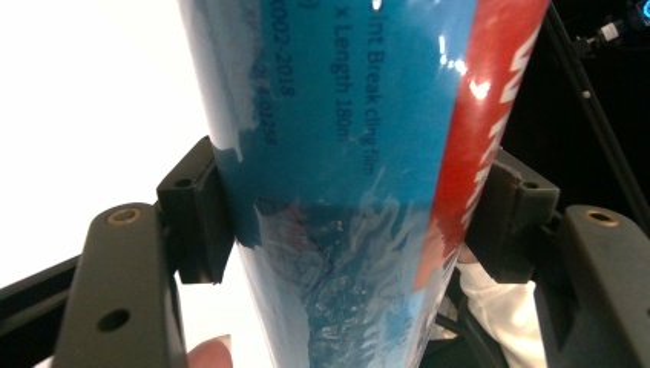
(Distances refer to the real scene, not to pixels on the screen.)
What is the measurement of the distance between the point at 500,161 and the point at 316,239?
5.2cm

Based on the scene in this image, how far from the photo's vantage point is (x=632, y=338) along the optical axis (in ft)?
0.16

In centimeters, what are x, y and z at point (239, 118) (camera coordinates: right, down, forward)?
(-1.6, -1.2, 6.1)

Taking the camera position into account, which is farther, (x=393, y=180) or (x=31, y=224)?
(x=31, y=224)

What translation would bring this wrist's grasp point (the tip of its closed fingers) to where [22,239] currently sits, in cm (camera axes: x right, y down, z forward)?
(-21.0, 4.2, 11.6)

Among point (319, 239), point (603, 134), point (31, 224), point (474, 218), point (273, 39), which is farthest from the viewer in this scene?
point (603, 134)

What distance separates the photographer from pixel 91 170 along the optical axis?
27.2cm

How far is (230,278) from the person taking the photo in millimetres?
344

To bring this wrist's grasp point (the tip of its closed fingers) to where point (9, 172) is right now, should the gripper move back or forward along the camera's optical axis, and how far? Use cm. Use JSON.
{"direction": "forward", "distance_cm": 12.4}

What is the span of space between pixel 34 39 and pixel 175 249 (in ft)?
1.04

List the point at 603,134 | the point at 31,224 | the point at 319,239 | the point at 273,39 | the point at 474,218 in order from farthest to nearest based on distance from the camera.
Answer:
the point at 603,134
the point at 31,224
the point at 474,218
the point at 319,239
the point at 273,39

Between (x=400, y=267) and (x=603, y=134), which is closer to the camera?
(x=400, y=267)

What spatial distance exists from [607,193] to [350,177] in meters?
1.30

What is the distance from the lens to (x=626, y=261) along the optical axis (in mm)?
60

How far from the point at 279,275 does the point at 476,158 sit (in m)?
0.05

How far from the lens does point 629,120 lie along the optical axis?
0.97 m

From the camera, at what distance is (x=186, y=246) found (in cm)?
7.9

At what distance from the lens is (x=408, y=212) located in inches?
2.72

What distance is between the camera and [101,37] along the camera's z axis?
1.053 ft

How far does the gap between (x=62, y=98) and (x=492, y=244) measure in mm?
334

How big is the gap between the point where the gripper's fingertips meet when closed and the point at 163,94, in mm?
310

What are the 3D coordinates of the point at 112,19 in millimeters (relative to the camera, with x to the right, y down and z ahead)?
(-218, -169, 338)

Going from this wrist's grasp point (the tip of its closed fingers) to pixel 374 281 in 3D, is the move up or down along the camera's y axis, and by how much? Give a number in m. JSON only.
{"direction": "down", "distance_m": 0.028}

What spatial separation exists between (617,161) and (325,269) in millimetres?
1273

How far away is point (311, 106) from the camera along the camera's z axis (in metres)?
0.06

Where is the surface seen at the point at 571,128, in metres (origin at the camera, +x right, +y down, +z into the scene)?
(0.767, -0.176, 1.030)

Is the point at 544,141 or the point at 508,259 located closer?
the point at 508,259
